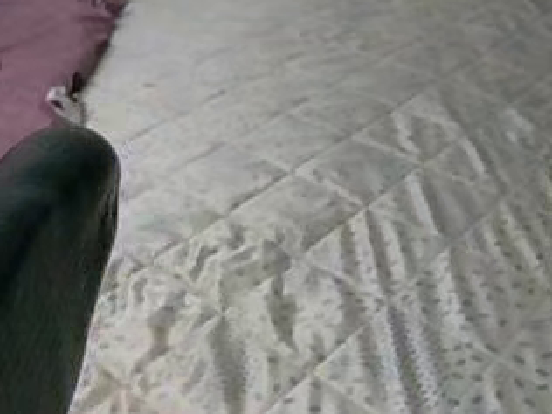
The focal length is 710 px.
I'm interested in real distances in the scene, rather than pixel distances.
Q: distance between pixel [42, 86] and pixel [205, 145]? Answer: 8.9 in
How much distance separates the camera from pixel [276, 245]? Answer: 25.7 in
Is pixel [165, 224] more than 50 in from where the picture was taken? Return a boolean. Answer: false
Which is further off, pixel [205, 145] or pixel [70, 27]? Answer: pixel [70, 27]
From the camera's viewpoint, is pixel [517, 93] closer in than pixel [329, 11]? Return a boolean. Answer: true
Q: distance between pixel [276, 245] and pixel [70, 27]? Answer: 20.4 in
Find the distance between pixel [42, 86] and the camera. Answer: 33.6 in
